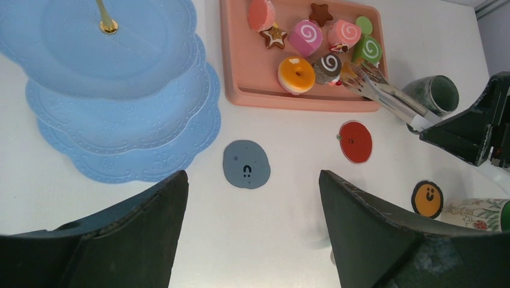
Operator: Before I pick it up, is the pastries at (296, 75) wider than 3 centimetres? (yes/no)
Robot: Yes
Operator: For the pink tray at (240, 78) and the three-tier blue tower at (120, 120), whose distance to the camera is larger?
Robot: The pink tray
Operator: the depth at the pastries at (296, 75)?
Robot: 45.5 centimetres
